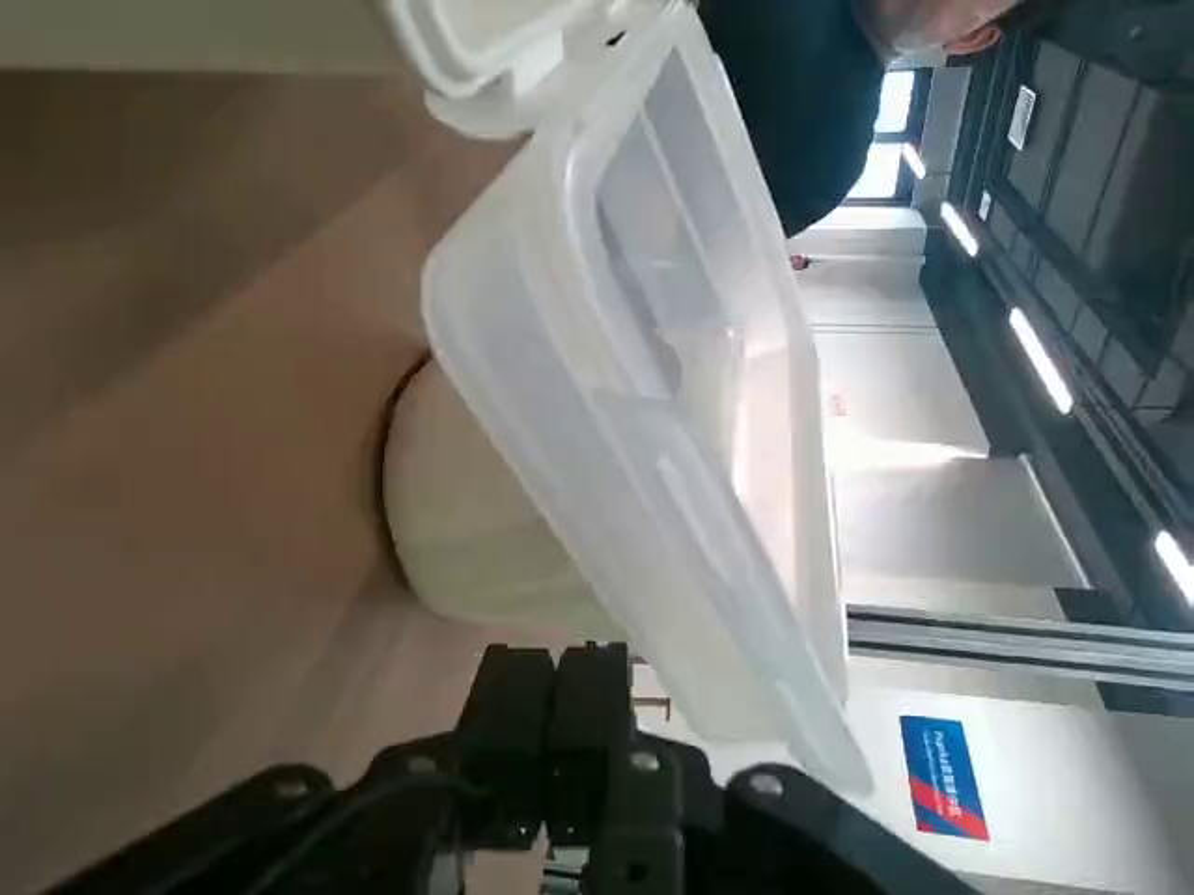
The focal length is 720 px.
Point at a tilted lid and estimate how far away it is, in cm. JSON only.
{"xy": [661, 401], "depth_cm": 10.4}
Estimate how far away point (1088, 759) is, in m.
2.87
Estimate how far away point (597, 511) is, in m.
0.12
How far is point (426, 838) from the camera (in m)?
0.09
